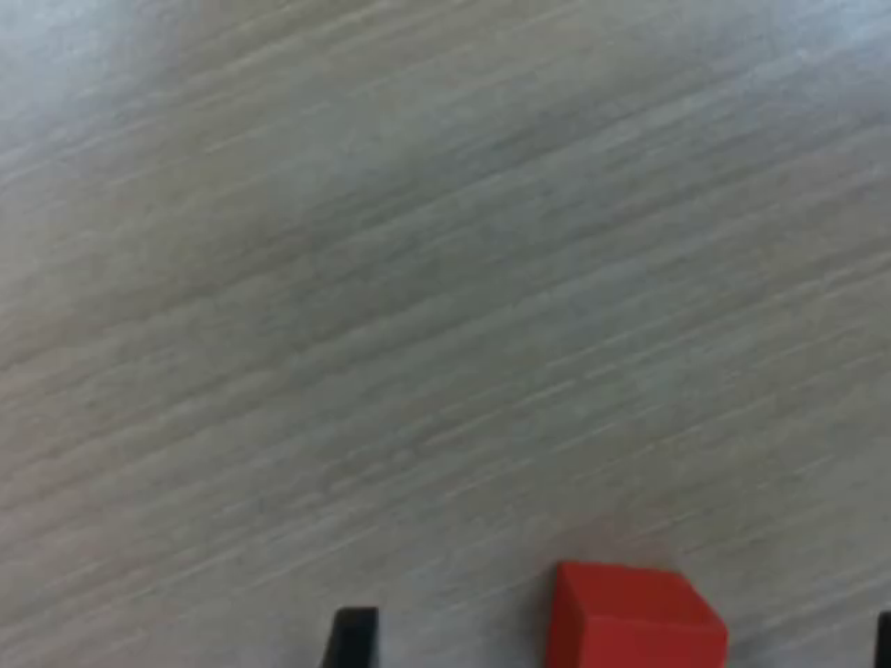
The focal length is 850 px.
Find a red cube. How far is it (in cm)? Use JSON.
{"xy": [620, 615], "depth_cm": 14.6}
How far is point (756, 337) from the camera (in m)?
0.17
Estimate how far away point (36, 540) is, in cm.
16.5
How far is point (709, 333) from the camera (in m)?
0.17
